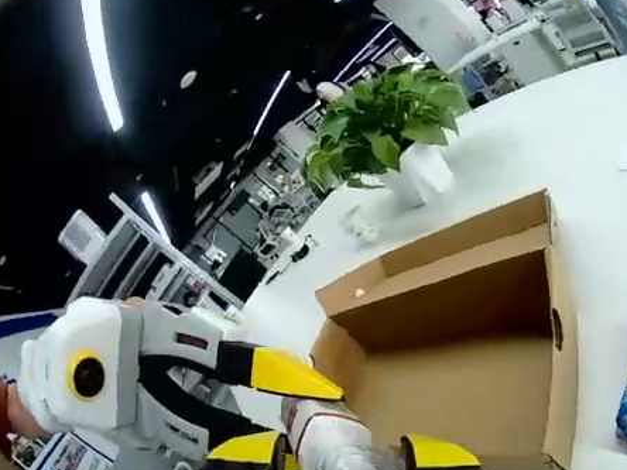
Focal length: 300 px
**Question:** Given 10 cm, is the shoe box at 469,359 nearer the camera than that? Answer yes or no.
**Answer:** no

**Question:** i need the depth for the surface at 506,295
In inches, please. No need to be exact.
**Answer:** 9

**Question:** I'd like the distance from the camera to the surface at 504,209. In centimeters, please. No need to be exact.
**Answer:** 32

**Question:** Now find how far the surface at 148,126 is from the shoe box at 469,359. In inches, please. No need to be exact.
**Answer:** 141

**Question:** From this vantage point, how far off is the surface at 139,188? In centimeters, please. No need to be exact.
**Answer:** 351

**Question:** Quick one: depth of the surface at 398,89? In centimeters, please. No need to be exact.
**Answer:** 52

